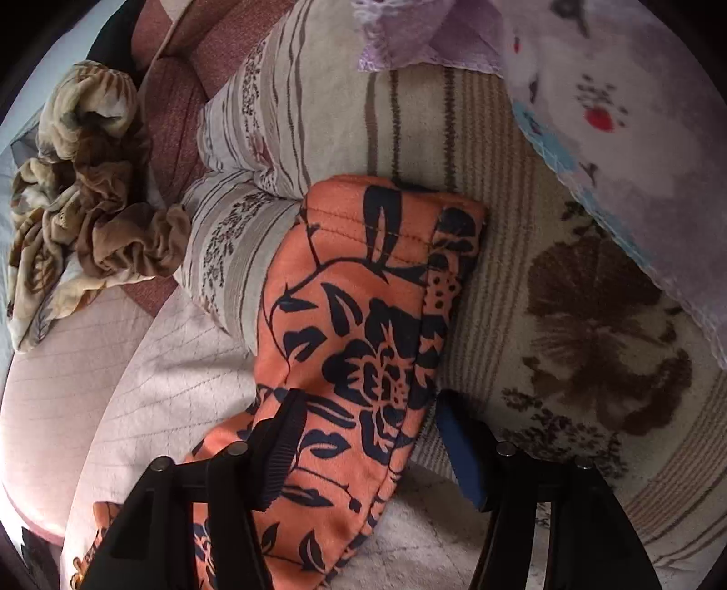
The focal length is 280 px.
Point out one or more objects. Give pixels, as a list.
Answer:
- striped cushion [409, 123]

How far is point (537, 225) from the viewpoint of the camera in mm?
71

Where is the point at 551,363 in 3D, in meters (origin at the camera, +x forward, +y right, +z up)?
(0.076, 0.060, -0.014)

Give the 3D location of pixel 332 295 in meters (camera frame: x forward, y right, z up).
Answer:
(0.107, -0.013, 0.009)

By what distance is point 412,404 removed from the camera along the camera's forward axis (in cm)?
9.6

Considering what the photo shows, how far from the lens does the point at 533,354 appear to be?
8.1 centimetres

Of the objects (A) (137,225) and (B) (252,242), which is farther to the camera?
(A) (137,225)

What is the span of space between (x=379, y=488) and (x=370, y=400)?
0.045 meters

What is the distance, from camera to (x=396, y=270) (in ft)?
0.301

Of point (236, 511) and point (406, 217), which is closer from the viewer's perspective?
point (236, 511)

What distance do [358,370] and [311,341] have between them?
0.023m

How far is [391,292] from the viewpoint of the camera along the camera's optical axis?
0.094 meters

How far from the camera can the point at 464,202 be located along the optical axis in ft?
0.265

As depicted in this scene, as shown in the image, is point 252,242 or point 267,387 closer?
point 267,387

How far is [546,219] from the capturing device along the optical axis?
0.068 m

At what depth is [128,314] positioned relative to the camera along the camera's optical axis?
317 millimetres

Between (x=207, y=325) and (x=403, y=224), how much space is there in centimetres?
24.6

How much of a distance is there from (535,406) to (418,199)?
0.270 ft
